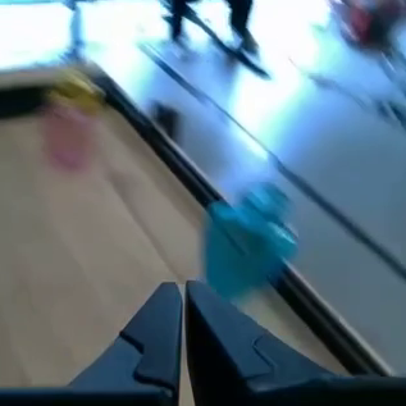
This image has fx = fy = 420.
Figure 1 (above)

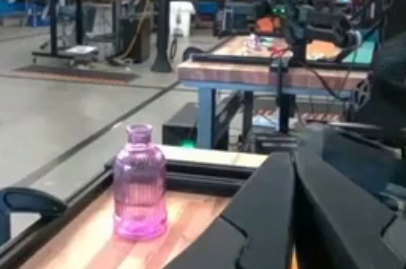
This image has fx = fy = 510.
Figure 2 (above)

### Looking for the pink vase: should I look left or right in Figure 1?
Left.

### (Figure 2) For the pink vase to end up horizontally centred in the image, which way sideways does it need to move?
Right.

